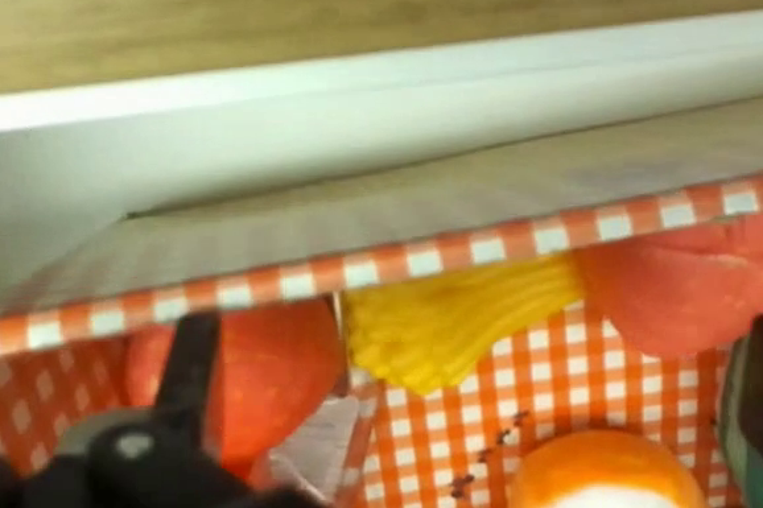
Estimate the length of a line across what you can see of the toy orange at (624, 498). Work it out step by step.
Physical size ≈ 5.3 cm
Edge pixels: (507, 498), (704, 498)
Size in pixels = 704 − 507 = 197 px
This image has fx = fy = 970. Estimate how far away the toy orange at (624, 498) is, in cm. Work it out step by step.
Depth = focal length × physical size / size in pixels = 970 × 5.3 / 197 = 26.1 cm
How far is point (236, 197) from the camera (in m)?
0.270
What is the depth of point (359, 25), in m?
0.112
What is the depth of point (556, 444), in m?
0.278
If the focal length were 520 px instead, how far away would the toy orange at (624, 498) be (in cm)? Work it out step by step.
Depth = focal length × physical size / size in pixels = 520 × 5.3 / 197 = 14.0 cm
